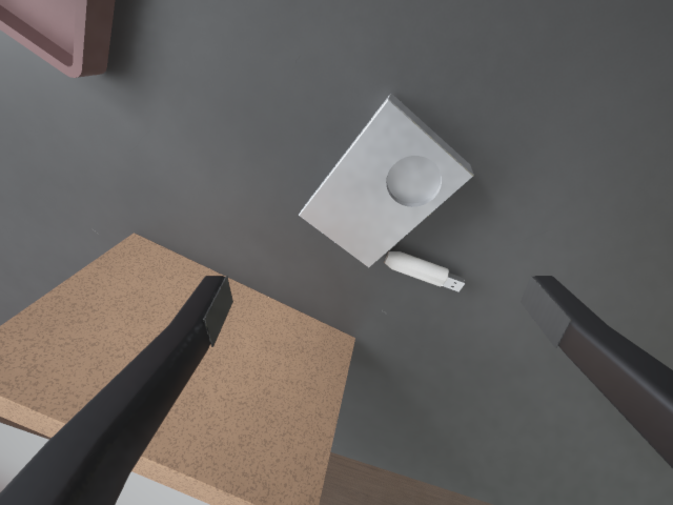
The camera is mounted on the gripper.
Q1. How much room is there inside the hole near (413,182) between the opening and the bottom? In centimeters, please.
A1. 0.4

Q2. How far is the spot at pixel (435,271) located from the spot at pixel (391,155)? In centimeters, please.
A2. 8.3

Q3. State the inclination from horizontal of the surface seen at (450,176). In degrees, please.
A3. 0

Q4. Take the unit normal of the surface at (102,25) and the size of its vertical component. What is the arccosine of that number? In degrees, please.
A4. 90

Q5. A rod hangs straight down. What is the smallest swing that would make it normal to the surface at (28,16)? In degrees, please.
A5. 1

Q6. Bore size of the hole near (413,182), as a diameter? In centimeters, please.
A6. 2.8

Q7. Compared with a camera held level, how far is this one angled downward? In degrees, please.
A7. 53

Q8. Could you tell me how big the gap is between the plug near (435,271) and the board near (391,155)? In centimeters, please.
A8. 0.5

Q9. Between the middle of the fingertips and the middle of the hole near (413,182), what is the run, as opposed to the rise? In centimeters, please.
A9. 1.7

